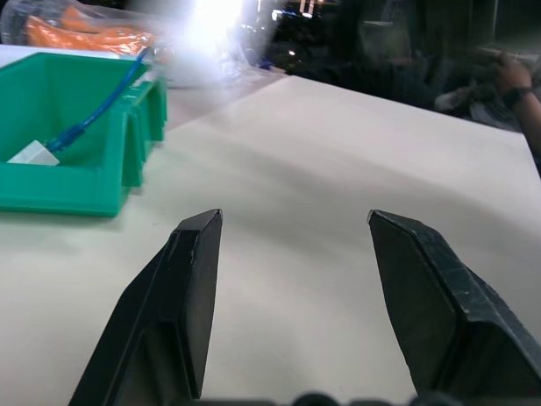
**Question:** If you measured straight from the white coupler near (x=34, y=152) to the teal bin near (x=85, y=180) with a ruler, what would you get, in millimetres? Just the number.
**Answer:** 70

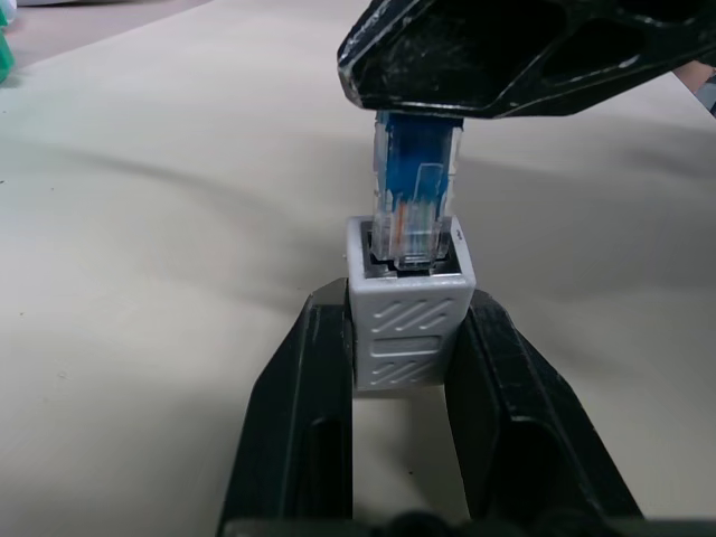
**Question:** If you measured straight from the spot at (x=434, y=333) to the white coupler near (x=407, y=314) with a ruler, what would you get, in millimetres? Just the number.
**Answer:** 7

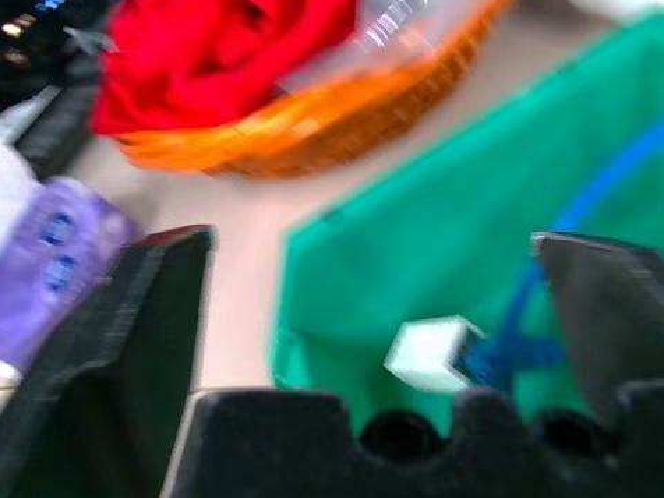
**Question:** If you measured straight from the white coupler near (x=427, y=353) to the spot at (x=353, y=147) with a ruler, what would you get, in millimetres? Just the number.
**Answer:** 150

